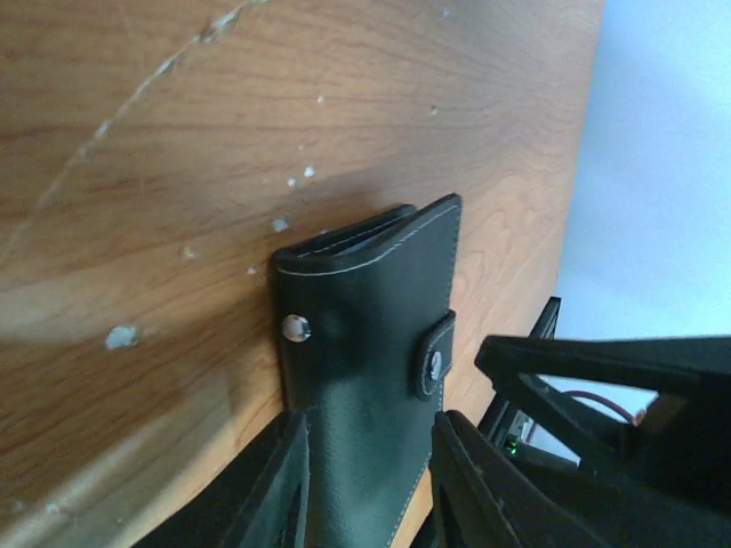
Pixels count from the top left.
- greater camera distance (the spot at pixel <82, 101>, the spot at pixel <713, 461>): The spot at pixel <713, 461>
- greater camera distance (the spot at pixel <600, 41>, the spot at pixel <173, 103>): The spot at pixel <600, 41>
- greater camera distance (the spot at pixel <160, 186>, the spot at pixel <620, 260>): The spot at pixel <620, 260>
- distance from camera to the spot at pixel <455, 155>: 187 mm
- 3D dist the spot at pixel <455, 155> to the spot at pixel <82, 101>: 150 mm
